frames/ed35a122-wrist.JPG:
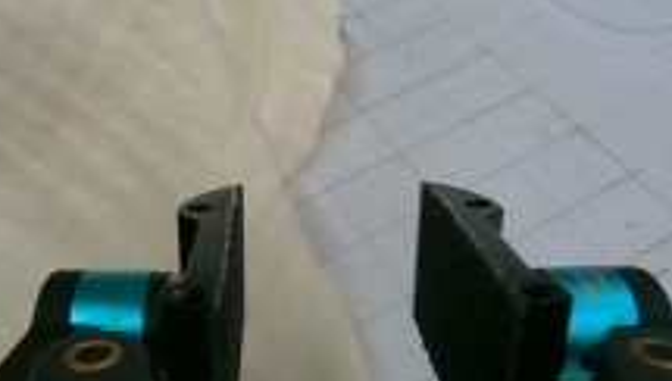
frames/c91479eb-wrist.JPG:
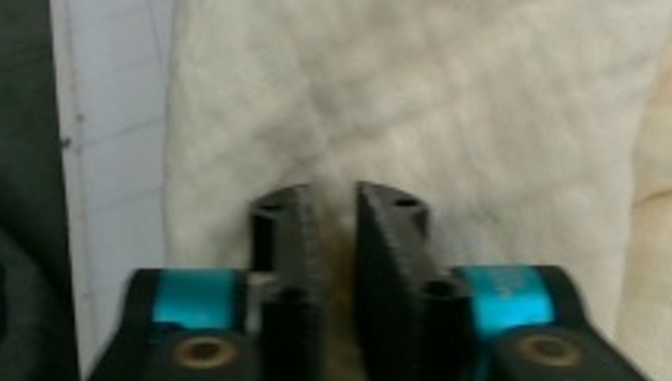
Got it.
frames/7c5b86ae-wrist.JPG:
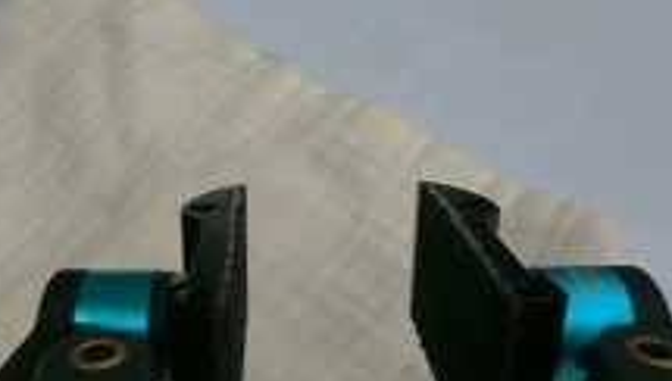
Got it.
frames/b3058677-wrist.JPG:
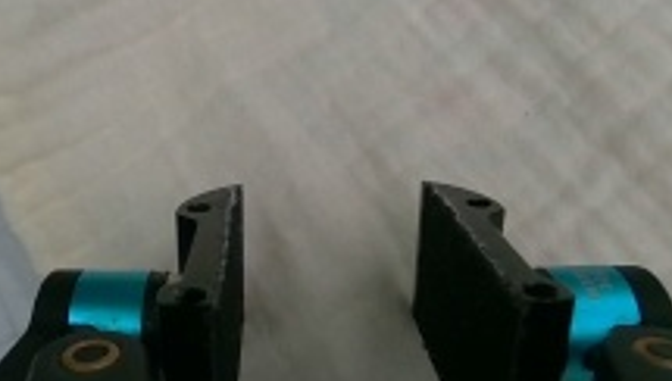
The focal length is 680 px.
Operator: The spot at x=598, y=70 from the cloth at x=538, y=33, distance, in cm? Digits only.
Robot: 1.3
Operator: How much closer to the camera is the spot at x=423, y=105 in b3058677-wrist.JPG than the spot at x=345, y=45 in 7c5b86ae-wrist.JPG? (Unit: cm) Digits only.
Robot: 13.2
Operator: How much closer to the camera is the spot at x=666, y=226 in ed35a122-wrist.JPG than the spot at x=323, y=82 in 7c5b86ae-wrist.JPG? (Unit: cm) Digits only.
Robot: 6.8
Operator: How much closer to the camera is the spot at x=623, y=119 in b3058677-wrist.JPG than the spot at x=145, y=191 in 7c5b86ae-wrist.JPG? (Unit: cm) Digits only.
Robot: 9.3
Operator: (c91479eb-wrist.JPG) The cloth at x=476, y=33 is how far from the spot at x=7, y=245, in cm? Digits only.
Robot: 19.9
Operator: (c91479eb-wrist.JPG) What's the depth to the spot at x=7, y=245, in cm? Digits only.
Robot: 24.7
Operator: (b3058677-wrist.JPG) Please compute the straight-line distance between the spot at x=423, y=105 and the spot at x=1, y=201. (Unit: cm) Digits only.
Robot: 7.9
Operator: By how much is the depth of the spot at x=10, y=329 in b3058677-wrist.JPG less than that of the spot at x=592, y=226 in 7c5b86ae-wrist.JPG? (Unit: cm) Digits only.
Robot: 10.1
